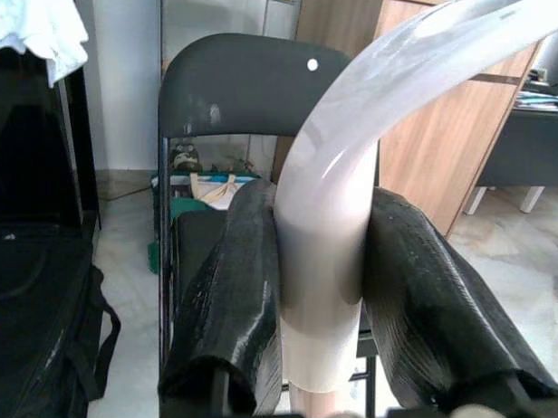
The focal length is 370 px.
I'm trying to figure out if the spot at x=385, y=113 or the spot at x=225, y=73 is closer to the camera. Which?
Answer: spot at x=385, y=113
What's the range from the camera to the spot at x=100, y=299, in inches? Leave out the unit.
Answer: 32.4
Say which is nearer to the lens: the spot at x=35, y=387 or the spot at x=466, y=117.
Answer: spot at x=35, y=387
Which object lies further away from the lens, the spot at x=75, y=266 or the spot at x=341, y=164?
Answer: spot at x=75, y=266
